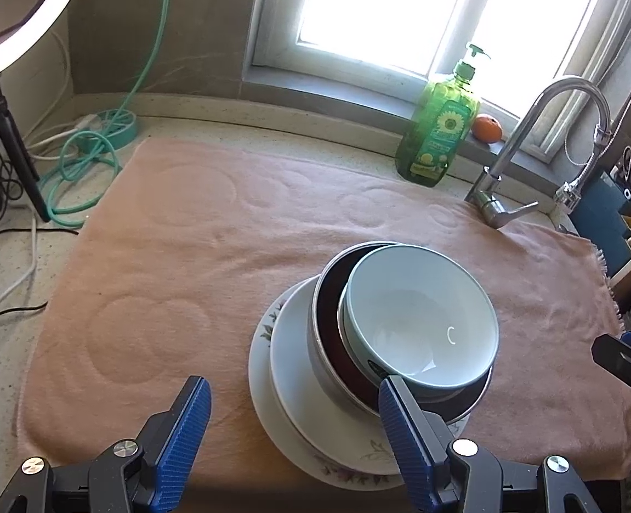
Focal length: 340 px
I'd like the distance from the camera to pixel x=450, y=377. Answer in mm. ~179 mm
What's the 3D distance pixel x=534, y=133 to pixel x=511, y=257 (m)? ~0.508 m
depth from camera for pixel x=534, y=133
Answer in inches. ~28.7 in
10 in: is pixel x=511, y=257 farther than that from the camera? Yes
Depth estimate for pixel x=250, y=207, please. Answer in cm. ~39.3 cm
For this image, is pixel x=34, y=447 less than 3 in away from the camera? No
